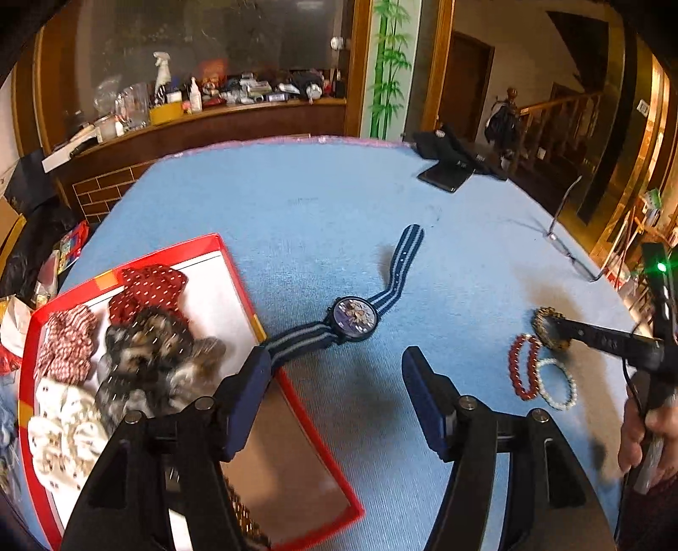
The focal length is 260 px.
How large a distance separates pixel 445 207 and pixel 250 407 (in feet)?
1.278

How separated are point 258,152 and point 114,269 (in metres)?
0.392

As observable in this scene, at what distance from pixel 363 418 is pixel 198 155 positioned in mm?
594

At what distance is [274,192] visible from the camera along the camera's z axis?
359 millimetres

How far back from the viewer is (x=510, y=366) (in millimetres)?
189

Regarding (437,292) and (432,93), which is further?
(432,93)

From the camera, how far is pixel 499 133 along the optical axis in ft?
6.535

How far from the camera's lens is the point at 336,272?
25.6 centimetres

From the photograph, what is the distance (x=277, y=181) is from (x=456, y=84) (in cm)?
460.3

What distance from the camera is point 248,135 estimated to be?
0.626m

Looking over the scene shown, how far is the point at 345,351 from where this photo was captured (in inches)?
7.75

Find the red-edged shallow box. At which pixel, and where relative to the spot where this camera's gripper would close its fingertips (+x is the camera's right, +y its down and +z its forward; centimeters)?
[250, 316], offset (-6.4, -1.0, 5.5)

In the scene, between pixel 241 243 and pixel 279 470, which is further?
pixel 241 243

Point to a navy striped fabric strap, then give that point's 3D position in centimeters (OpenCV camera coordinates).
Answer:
(387,299), at (4.4, 1.3, 22.8)

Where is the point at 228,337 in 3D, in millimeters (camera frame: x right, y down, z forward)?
(-85, 42, 189)

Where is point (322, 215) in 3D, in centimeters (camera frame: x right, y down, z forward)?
(-1.9, -8.8, 32.5)

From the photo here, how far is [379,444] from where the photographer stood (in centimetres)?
14.8

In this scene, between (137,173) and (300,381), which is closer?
(300,381)

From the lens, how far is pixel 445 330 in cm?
21.7
